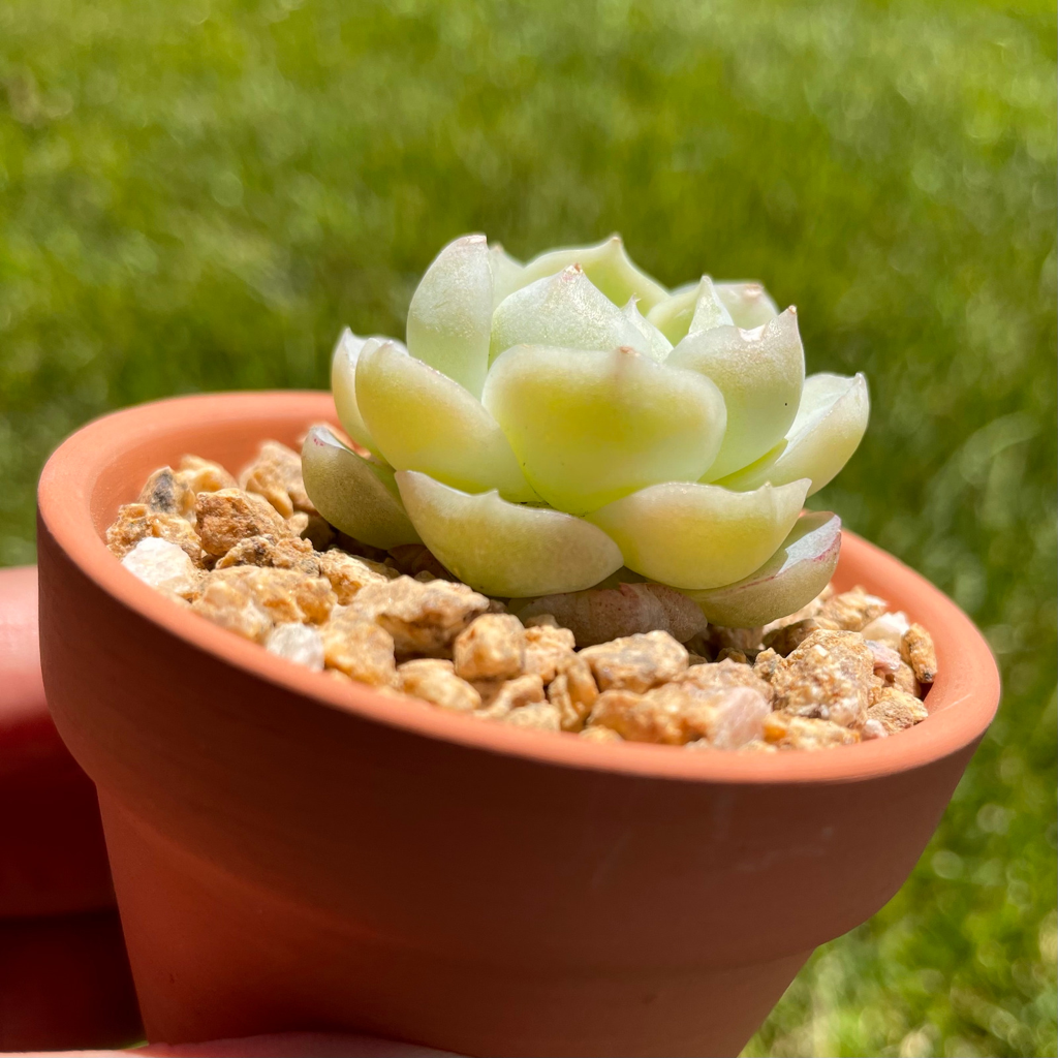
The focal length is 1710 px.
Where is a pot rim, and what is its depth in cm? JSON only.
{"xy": [860, 760], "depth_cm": 11.3}
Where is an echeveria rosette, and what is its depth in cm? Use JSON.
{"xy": [590, 434], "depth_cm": 12.4}
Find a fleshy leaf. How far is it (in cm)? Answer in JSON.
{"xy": [603, 423], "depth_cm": 12.3}
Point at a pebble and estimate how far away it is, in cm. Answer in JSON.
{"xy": [163, 566], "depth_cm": 12.7}
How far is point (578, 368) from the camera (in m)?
0.122
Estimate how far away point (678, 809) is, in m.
0.107
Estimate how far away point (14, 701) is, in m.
0.151
